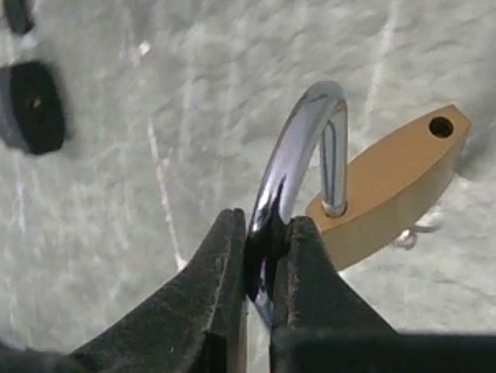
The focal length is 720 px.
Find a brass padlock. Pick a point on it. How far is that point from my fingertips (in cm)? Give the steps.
Where the fingertips would meet: pixel (273, 227), depth ≈ 14.9 cm
Brass padlock: pixel (402, 169), depth ≈ 21.0 cm
Forward = object depth - fingertip depth = 21.0 - 14.9 = 6.1 cm
Right of the fingertips ≈ 3.5 cm
Down from the fingertips ≈ -0.9 cm
Total distance = √(forward² + right² + down²) = √(6.1² + 3.5² + (-0.9)²) = 7.1 cm
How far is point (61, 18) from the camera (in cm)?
40.9
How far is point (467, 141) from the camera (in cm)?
24.8
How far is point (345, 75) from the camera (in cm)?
27.7
